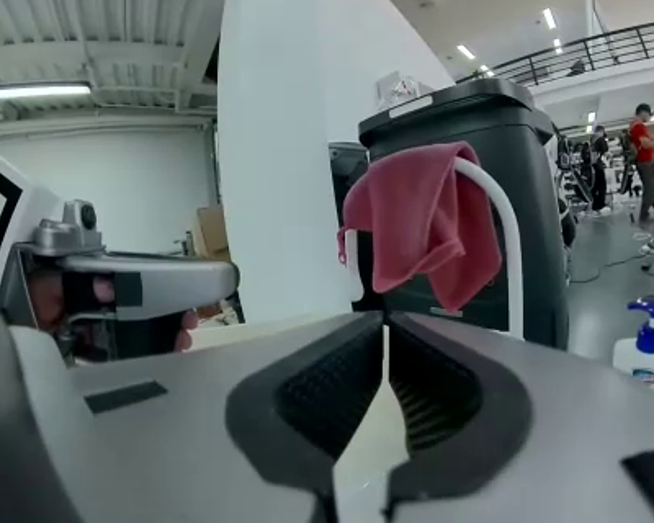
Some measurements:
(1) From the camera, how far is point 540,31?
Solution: 215.8 cm
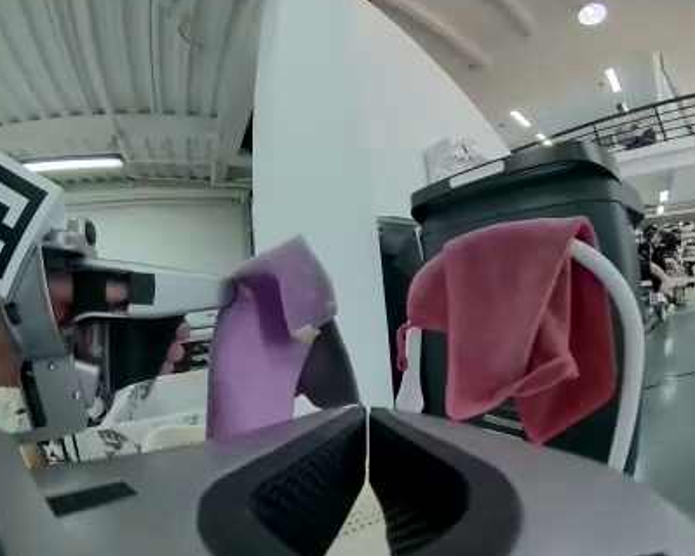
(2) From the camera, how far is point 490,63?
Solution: 412.2 cm
